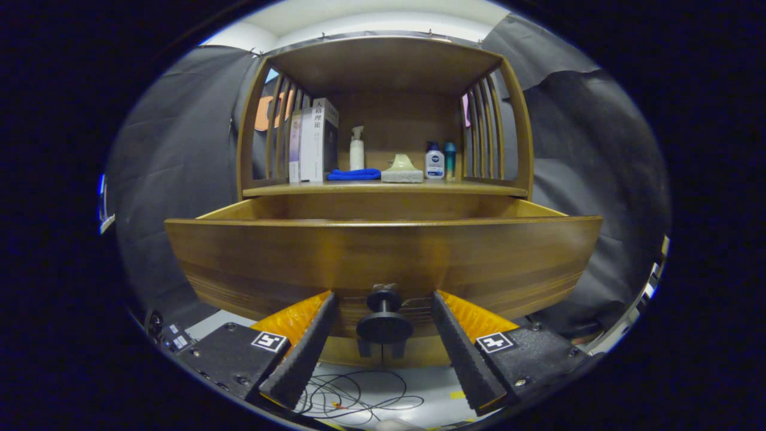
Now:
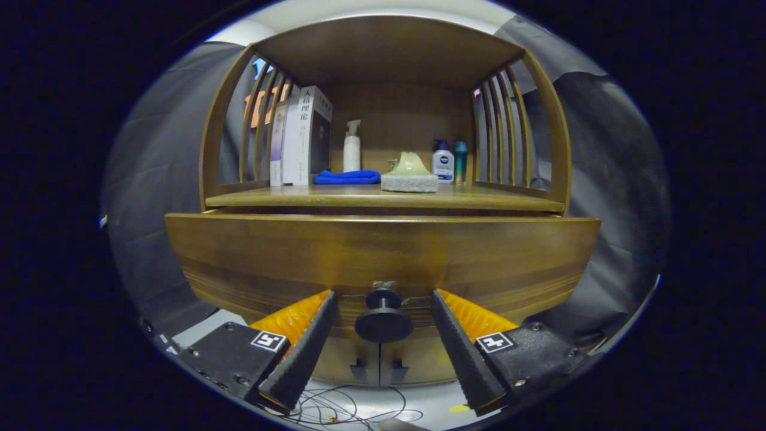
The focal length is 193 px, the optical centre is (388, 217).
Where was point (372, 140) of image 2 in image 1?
[374, 143]
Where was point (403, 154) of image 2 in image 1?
[397, 154]
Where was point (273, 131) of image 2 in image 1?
[291, 136]
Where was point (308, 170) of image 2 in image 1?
[322, 169]
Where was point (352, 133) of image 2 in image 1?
[356, 137]
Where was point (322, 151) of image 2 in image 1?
[332, 153]
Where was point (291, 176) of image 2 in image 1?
[307, 174]
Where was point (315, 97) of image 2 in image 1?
[325, 107]
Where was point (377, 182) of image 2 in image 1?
[378, 178]
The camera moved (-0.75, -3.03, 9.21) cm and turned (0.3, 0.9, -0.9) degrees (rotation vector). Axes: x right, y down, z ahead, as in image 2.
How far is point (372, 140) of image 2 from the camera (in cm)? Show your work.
Same point in image 1: (374, 143)
Lens distortion: too large to triangulate
Estimated depth ≈ 50.1 cm
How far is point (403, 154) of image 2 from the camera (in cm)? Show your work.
Same point in image 1: (397, 154)
Lens distortion: too large to triangulate
Estimated depth ≈ 24.3 cm
